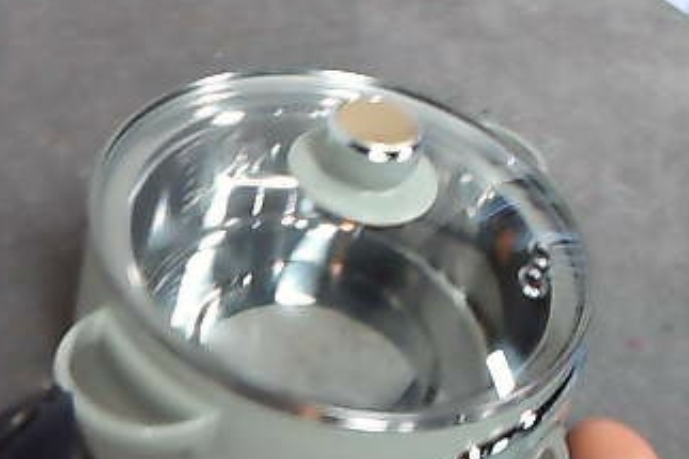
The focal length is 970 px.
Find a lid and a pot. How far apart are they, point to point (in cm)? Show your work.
Lid: at (333, 242), depth ~ 57.4 cm
Pot: at (321, 355), depth ~ 56.7 cm
Offset across the image ~ 6.7 cm
Depth offset = 57.4 - 56.7 = 0.7 cm
Straight-line distance = sqrt(offset across the image**2 + depth offset**2) = sqrt(6.7**2 + 0.7**2) = 6.7 cm
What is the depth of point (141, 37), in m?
0.783
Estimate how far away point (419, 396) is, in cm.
54.9
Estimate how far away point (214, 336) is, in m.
0.550
